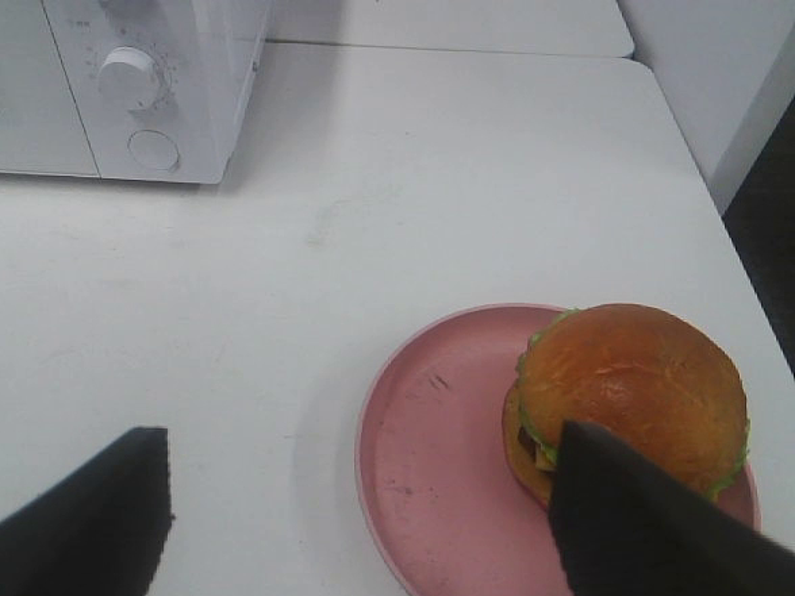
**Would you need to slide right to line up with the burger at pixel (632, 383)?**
yes

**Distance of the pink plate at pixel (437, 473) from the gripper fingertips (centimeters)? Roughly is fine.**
The fingertips are 26 centimeters from the pink plate at pixel (437, 473).

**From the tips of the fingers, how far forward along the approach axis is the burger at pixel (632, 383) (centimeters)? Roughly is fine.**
The burger at pixel (632, 383): 15 centimeters.

